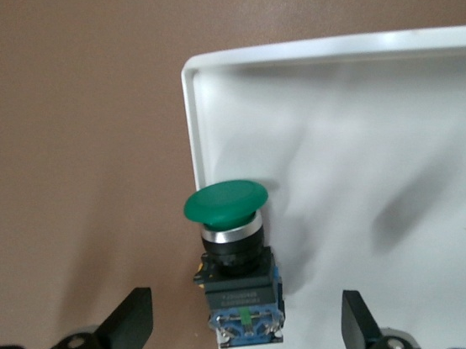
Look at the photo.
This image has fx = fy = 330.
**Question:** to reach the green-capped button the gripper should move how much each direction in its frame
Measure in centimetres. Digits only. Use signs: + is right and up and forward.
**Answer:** (-1.3, 4.6, 0.7)

